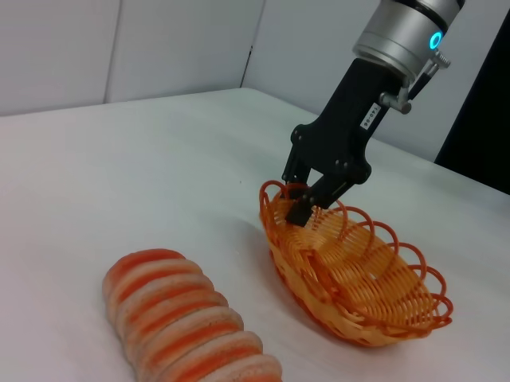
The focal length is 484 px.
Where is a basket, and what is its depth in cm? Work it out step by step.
Location: (358, 270)
Opposite edges: (259, 200), (428, 333)
Span in pixels = sqrt((428 - 259)**2 + (333 - 200)**2) = 215 px
True span ~ 16.0 cm
Depth = focal length * true span / span in pixels = 484 * 16.0 / 215 = 36.0 cm
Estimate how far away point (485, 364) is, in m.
0.35
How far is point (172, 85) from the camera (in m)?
0.72
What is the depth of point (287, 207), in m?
0.40
